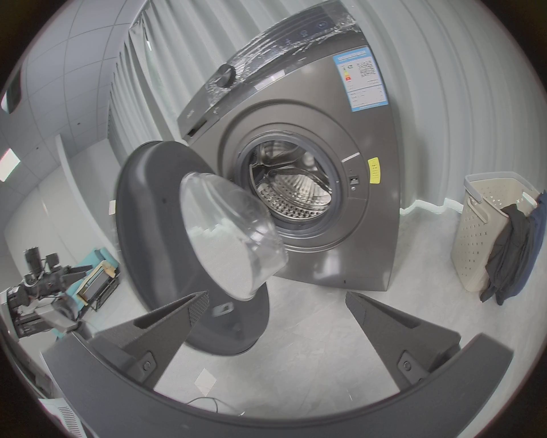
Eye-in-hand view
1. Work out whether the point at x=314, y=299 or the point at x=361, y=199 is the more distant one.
Out of the point at x=314, y=299 and the point at x=361, y=199, the one further from the camera is the point at x=314, y=299.
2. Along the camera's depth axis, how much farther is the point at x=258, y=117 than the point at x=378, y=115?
From the camera, the point at x=258, y=117 is more distant than the point at x=378, y=115 by 111 mm.
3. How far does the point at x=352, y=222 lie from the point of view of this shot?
In this image, the depth of the point at x=352, y=222 is roughly 352 mm.
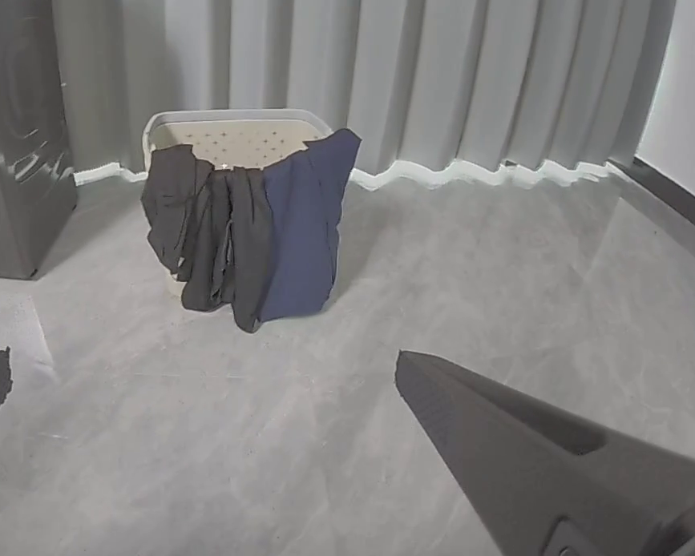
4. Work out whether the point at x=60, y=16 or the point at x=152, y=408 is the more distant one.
Out of the point at x=60, y=16 and the point at x=152, y=408, the one further from the camera is the point at x=60, y=16.
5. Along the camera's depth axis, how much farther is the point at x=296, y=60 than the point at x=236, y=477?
From the camera, the point at x=296, y=60 is more distant than the point at x=236, y=477 by 524 mm.
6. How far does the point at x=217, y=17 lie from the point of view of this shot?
In this image, the depth of the point at x=217, y=17 is roughly 968 mm.
